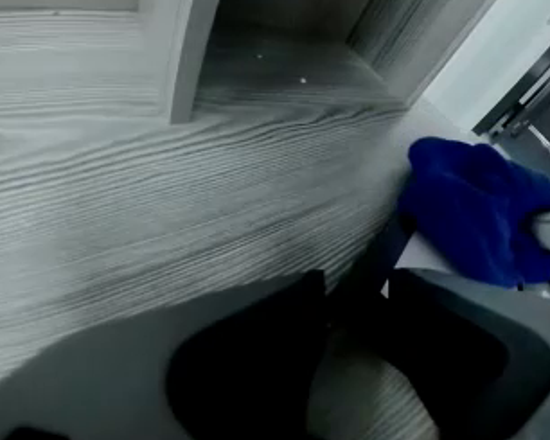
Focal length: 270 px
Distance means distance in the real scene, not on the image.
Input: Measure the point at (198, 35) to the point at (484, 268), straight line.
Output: 18.4 centimetres
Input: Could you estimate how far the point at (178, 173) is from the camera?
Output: 12.7 centimetres
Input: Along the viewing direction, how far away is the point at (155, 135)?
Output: 13.2 centimetres
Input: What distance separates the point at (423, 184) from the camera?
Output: 13.4 centimetres
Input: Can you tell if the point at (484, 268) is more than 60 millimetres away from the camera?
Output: yep
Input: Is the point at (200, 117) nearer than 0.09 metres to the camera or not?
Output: nope
